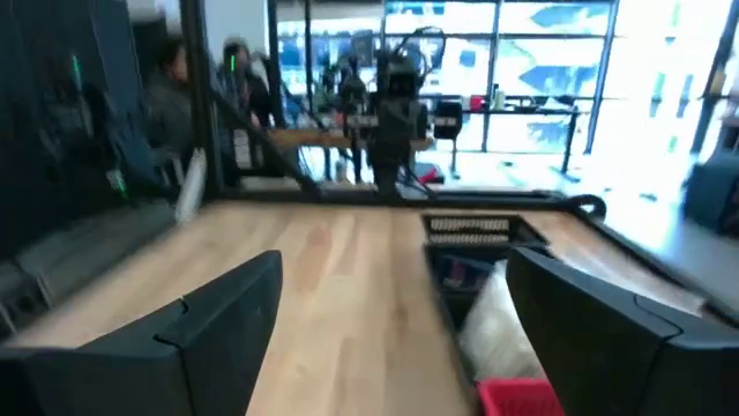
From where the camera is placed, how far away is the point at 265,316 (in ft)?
0.301

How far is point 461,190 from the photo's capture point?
838 millimetres

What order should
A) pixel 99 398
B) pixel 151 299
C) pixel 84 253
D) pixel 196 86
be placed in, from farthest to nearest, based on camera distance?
pixel 196 86, pixel 84 253, pixel 151 299, pixel 99 398

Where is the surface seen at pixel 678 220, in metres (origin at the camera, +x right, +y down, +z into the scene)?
(2.465, 0.103, 2.951)

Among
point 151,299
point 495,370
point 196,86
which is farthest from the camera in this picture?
point 196,86

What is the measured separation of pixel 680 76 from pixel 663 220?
6.083 ft

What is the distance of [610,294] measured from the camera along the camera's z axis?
7.5 cm

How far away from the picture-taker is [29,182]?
2.097 feet

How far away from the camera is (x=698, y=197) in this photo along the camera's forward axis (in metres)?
2.846

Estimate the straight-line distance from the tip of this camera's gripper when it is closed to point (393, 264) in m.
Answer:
0.430

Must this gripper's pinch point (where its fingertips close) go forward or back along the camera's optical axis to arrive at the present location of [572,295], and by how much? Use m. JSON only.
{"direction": "back", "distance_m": 0.030}

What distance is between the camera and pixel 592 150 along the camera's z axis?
4180 millimetres

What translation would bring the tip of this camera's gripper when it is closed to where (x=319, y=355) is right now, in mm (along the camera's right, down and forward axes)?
(-55, 122, 248)

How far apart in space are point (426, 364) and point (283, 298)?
188mm

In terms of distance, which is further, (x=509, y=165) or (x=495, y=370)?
(x=509, y=165)

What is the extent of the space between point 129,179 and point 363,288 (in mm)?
631

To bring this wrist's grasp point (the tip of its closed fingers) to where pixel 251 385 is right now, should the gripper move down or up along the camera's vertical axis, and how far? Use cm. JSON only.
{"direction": "down", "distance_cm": 2.2}

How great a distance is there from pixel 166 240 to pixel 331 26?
11.506 feet

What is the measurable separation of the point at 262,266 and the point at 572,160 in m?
4.790

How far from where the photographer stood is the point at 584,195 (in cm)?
73.5

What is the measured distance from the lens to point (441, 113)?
587 millimetres

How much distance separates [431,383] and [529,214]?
0.505 metres

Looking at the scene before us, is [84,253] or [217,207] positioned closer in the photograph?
[84,253]

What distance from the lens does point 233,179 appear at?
820 mm

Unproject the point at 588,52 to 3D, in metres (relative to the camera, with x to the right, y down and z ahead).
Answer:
(2.350, -1.633, 3.960)

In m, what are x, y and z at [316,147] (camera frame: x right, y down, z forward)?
(-0.234, -0.283, 1.795)
